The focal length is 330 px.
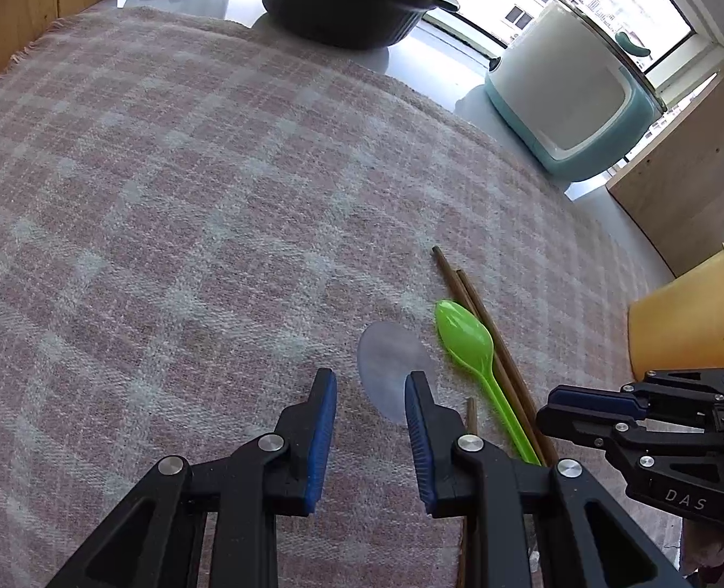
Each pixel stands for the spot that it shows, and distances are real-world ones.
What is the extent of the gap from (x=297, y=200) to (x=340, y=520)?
0.474 feet

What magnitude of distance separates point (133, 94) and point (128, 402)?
0.569 ft

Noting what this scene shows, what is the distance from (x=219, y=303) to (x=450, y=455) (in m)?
0.100

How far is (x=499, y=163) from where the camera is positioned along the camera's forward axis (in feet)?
0.796

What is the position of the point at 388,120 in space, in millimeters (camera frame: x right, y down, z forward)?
(18, -120, 206)

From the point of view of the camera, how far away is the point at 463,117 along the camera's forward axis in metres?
0.253

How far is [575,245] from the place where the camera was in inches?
9.92

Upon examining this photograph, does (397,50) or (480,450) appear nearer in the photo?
(480,450)

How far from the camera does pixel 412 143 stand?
0.206m

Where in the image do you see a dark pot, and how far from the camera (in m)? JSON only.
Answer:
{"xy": [345, 9], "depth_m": 0.186}

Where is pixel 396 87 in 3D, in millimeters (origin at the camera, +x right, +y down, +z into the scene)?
(26, -164, 227)

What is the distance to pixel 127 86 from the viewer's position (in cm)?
13.7

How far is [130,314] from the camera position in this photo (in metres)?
0.108

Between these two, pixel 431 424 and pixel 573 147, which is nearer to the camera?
pixel 431 424

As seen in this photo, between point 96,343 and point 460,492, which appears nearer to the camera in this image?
point 460,492

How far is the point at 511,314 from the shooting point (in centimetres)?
18.5

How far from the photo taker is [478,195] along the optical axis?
213 mm

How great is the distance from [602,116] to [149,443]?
366 mm
